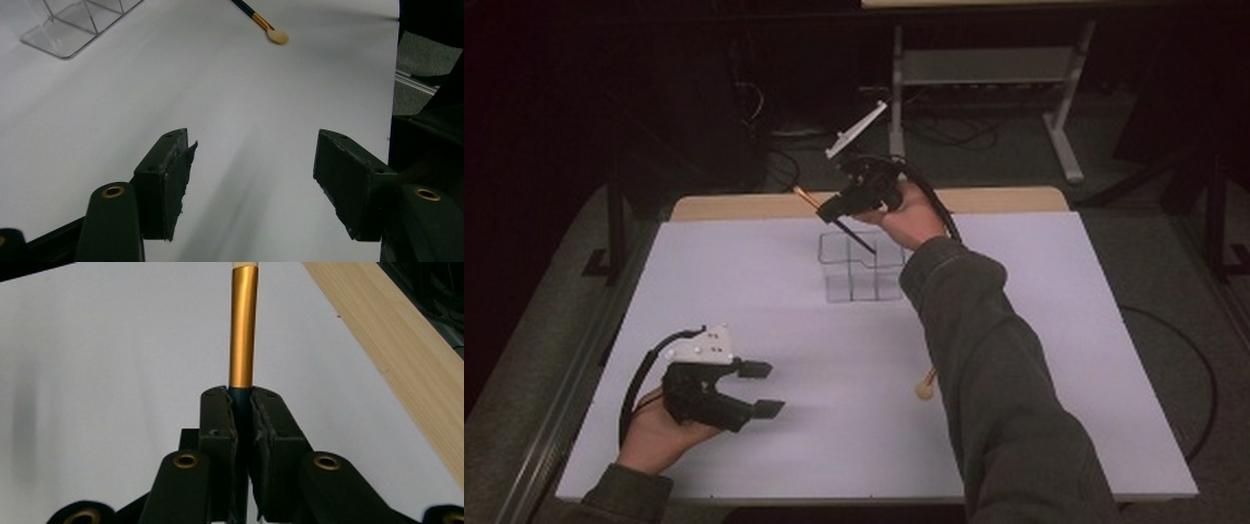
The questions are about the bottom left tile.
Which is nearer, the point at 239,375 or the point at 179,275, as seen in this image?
the point at 239,375

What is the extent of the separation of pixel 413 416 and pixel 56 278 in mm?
433

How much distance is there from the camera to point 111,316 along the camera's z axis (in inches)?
13.30

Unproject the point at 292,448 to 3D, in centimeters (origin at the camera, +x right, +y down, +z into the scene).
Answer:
(1.4, 1.3, 7.6)

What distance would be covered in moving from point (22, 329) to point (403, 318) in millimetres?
437

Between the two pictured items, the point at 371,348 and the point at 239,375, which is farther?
the point at 371,348

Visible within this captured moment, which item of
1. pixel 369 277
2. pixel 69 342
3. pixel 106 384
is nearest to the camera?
pixel 106 384

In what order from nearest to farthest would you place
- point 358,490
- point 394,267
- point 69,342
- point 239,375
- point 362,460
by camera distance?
1. point 358,490
2. point 239,375
3. point 362,460
4. point 69,342
5. point 394,267

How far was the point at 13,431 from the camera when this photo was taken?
27.4cm

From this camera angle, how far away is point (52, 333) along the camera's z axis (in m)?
0.326

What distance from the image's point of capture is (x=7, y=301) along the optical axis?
13.75 inches

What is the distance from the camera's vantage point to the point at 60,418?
0.281 m

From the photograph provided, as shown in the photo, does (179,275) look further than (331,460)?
Yes

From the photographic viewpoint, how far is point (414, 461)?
275 millimetres

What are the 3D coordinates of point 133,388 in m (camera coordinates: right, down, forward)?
(-0.097, -0.005, 0.296)

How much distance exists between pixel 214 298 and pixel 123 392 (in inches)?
5.86

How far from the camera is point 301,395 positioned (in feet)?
0.979

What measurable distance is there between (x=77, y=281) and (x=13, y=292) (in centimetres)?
8.0

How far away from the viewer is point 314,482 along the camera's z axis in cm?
6.6

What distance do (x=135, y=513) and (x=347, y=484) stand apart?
4.5 centimetres

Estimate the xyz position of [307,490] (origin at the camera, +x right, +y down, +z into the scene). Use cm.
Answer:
(1.6, 2.1, 6.8)

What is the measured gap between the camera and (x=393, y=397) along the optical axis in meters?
0.302

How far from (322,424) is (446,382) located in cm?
15.8
